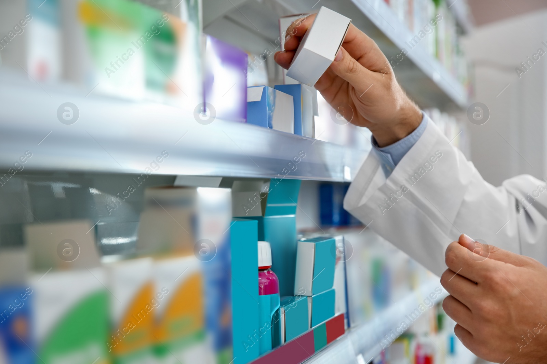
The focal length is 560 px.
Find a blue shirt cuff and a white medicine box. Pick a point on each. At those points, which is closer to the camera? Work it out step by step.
Blue shirt cuff: at (398, 147), depth ≈ 74.8 cm
White medicine box: at (319, 46), depth ≈ 52.5 cm
Depths: 52.5 < 74.8
Answer: white medicine box
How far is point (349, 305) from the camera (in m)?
0.702
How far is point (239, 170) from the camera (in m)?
0.482
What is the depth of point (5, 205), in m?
0.458
